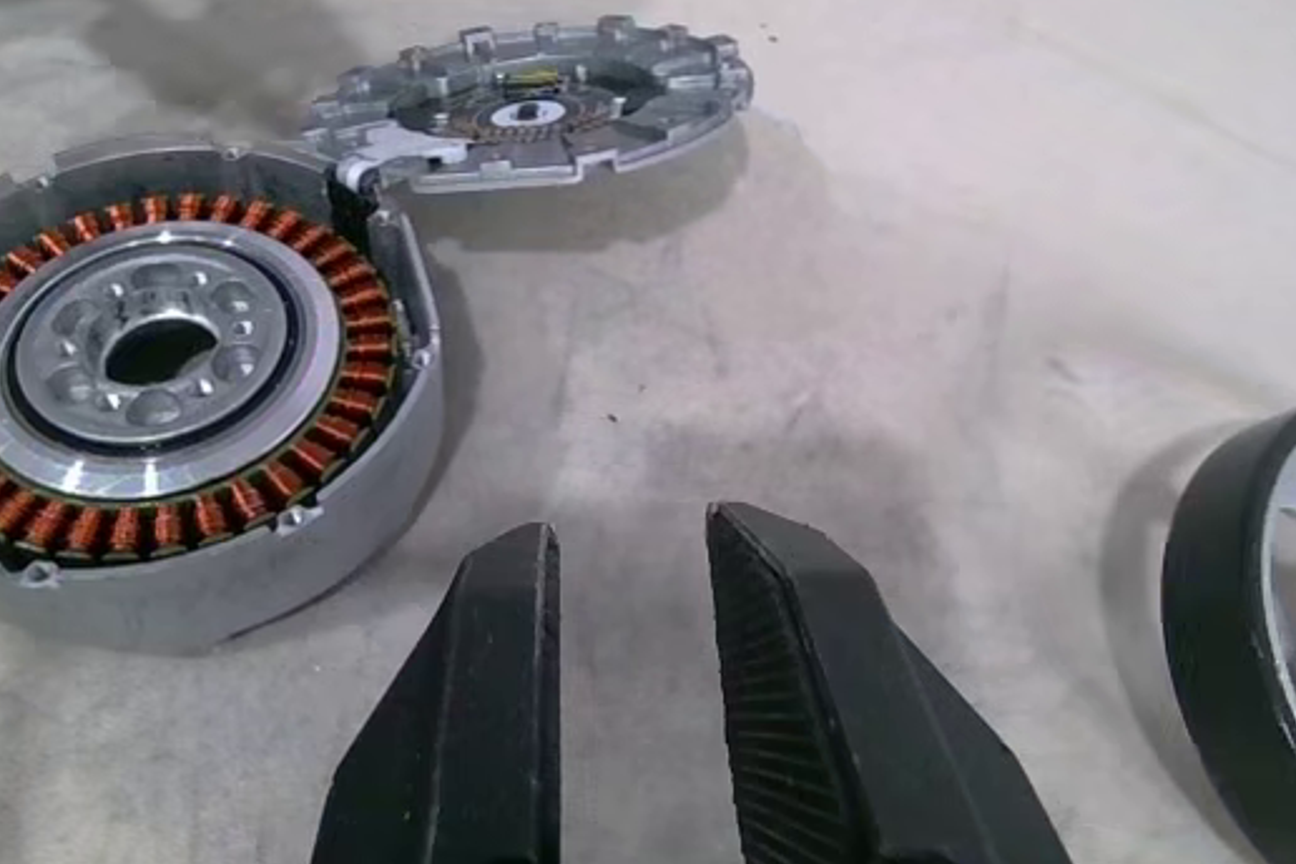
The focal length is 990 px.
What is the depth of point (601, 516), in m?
0.169
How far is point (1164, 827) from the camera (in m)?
0.143
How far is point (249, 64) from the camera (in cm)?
23.3
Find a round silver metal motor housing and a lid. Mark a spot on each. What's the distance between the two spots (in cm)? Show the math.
Round silver metal motor housing: at (69, 423), depth ≈ 14.6 cm
Lid: at (493, 109), depth ≈ 20.0 cm
Gap across the image ≈ 9.0 cm
Depth gap = 20.0 − 14.6 = 5.4 cm
Straight-line distance = √(gap across the image² + depth gap²) = √(9.0² + 5.4²) = 10.5 cm
